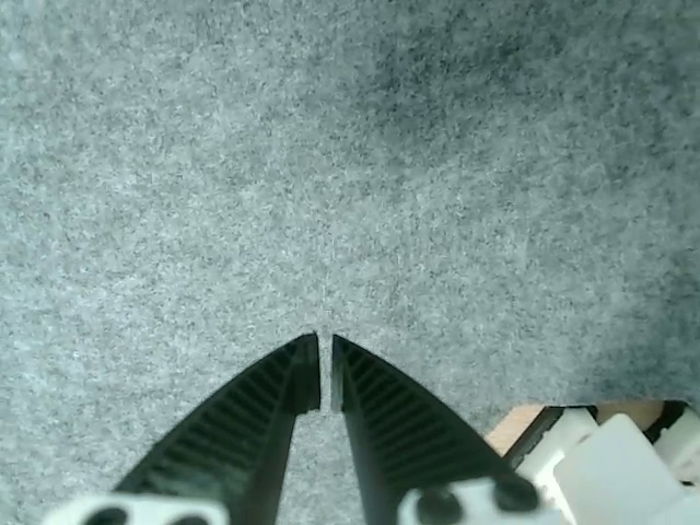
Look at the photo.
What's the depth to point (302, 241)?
0.205 meters
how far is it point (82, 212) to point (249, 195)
0.070 meters
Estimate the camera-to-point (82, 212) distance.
0.203 meters
